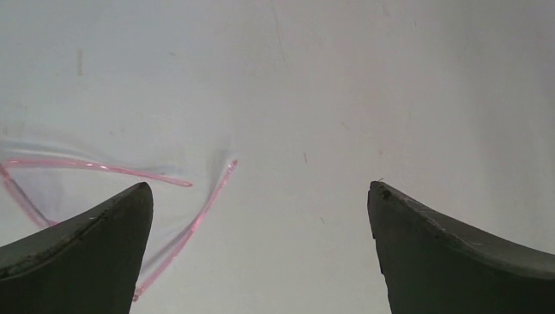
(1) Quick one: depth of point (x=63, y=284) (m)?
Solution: 0.08 m
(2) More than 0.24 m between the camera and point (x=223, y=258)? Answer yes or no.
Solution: yes
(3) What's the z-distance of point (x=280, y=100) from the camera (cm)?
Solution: 40 cm
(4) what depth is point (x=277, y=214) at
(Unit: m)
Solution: 0.39 m
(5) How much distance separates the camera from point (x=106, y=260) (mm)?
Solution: 104 mm
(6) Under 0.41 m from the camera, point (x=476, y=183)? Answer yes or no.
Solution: no
